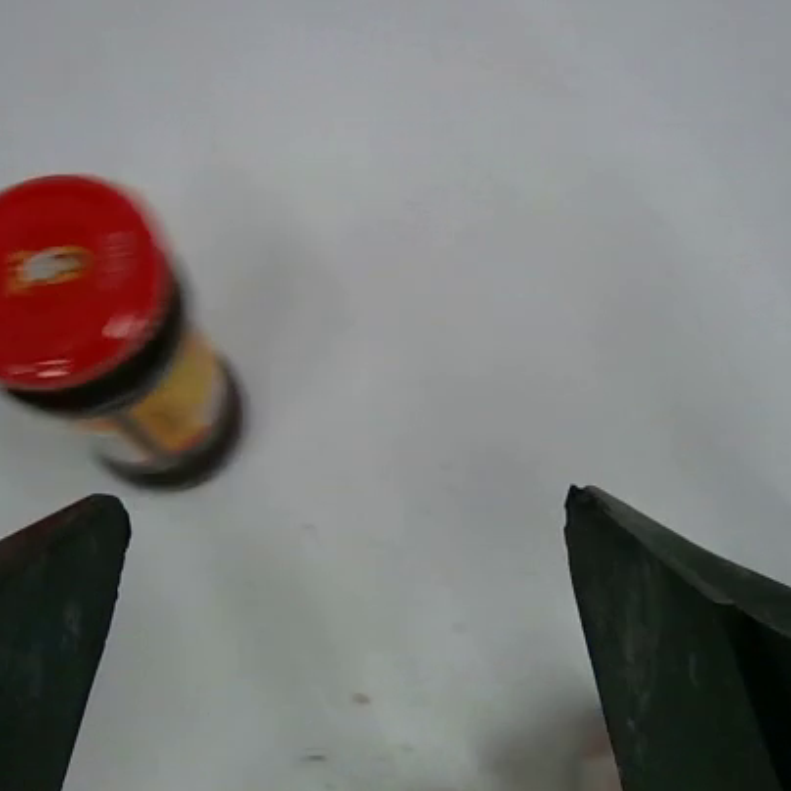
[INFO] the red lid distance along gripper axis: 78 millimeters
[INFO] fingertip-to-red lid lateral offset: 80 millimeters to the left
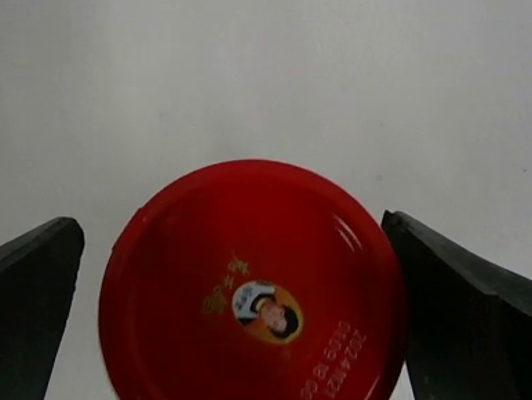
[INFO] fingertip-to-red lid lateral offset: 6 millimeters to the right
